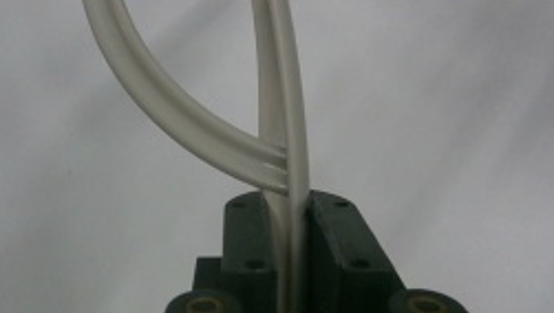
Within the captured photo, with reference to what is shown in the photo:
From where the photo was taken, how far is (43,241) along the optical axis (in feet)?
0.513

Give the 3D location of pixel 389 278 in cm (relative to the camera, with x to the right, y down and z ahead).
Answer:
(1.7, 1.9, 7.2)

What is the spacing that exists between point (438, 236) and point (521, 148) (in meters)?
0.068

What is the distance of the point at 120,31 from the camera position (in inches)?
3.72

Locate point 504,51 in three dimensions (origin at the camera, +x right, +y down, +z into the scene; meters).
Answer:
(0.114, -0.052, 0.254)

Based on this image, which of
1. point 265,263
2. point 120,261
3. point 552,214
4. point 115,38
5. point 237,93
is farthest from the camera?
point 552,214

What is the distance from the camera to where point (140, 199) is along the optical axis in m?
0.172

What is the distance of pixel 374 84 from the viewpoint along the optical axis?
22.2cm

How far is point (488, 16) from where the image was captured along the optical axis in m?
0.260

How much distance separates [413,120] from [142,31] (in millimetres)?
124

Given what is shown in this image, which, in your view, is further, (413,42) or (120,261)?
(413,42)

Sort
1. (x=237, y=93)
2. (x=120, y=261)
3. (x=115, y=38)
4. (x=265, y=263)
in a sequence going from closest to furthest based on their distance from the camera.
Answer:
(x=265, y=263), (x=115, y=38), (x=120, y=261), (x=237, y=93)

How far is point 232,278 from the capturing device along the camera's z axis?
0.070 metres

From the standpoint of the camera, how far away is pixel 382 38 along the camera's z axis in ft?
0.766

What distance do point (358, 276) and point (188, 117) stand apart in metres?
0.043

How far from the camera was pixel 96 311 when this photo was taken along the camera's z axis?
0.153 m

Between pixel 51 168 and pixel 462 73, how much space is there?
0.621 ft

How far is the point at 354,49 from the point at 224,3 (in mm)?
62

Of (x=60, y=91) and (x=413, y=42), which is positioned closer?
(x=60, y=91)

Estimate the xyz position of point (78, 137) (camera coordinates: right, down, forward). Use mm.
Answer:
(-73, -7, 173)

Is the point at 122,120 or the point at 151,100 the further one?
the point at 122,120

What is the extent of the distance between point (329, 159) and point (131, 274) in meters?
0.092

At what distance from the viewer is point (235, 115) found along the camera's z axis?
0.196m
